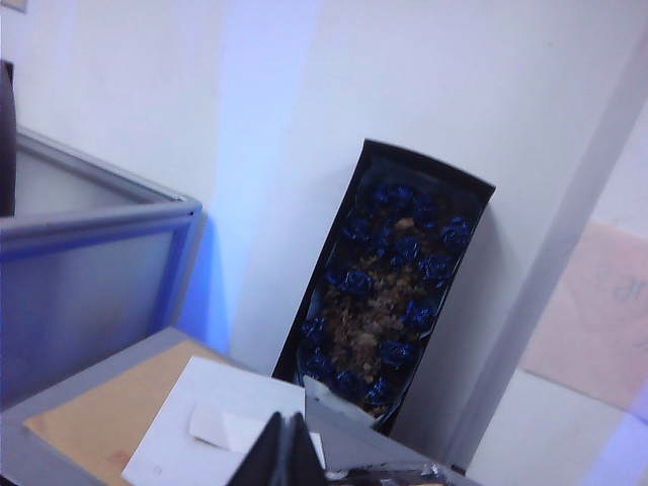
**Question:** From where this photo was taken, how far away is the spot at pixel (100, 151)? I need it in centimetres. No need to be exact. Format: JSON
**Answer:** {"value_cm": 100}

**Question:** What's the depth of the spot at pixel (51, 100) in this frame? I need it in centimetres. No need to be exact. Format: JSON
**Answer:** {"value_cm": 102}

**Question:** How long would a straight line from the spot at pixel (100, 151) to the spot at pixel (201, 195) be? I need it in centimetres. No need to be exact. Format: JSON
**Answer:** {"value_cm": 26}

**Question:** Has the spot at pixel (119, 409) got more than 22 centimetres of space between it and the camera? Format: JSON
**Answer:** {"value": true}

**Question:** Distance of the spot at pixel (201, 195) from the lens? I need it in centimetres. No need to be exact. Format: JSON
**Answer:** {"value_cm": 94}

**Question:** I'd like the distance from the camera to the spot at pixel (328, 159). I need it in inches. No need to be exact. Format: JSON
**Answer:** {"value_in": 34}

